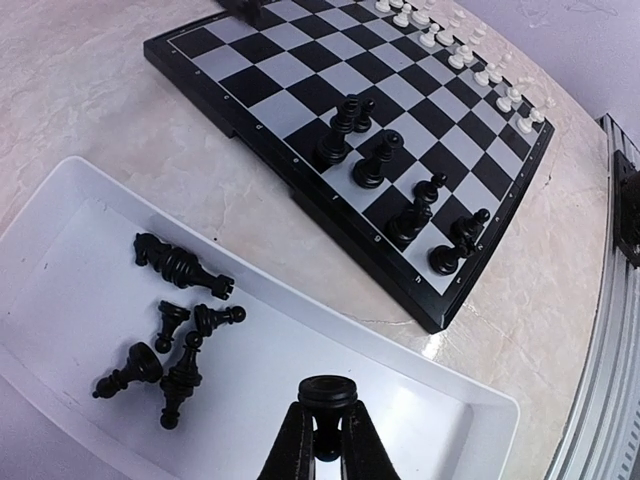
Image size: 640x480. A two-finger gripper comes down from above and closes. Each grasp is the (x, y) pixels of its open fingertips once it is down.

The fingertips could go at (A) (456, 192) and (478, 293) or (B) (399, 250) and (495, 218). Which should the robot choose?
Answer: A

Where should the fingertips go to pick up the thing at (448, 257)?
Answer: [[463, 302], [469, 201]]

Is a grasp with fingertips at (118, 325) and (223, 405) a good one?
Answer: Yes

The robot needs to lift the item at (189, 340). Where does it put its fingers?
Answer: [[126, 325], [223, 392]]

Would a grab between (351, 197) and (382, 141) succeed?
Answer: Yes

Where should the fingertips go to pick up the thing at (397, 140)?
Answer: [[351, 154], [392, 186]]

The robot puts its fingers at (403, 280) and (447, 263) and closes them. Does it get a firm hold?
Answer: No

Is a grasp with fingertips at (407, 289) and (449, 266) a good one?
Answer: No

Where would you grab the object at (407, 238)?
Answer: [[366, 236], [439, 219]]

